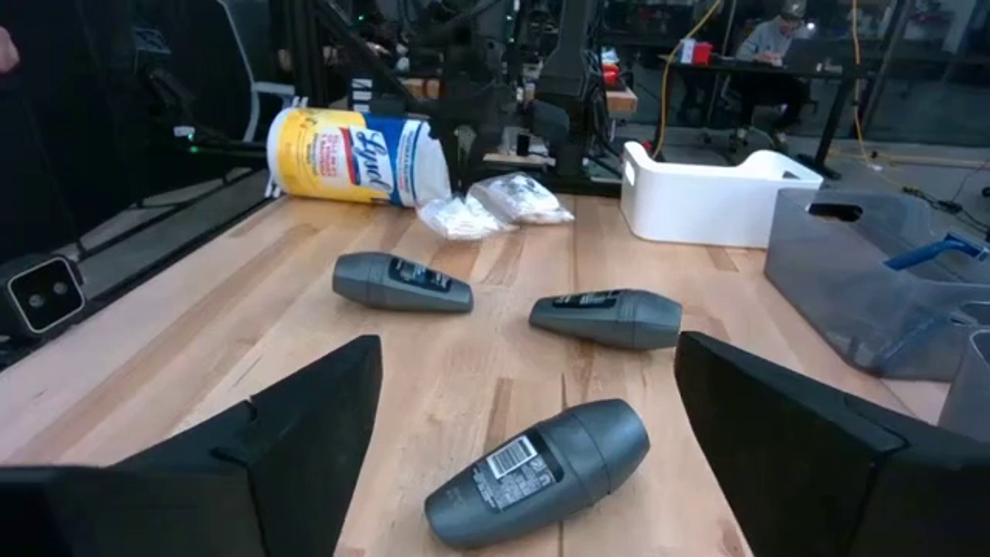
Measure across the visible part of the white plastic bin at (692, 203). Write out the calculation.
Actual span ≈ 8.5 cm
Opposite edges: (718, 245), (722, 168)
Span in the image = sqrt((722 - 718)^2 + (245 - 168)^2) = 77 px
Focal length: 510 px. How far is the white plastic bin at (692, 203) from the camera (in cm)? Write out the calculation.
Distance from the camera = focal length * actual span / span in the image = 510 * 8.5 / 77 = 56.3 cm
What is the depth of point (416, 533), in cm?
23.8
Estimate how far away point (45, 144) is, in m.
2.180
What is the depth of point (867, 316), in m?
0.352
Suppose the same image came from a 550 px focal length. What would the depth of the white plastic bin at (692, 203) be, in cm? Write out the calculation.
Distance from the camera = focal length * actual span / span in the image = 550 * 8.5 / 77 = 60.7 cm
